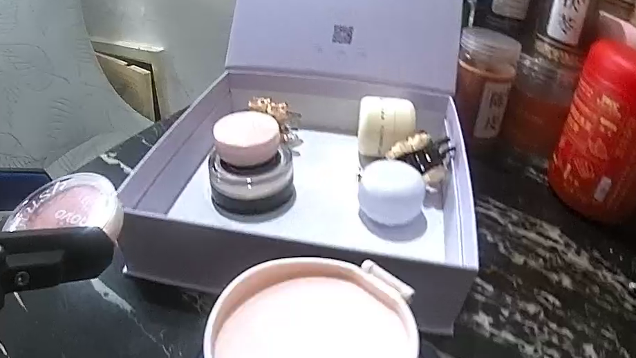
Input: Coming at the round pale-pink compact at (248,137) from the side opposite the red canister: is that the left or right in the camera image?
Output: Left.
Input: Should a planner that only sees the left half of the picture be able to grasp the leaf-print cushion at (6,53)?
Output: Yes.
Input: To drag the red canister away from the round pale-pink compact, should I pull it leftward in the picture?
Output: No.
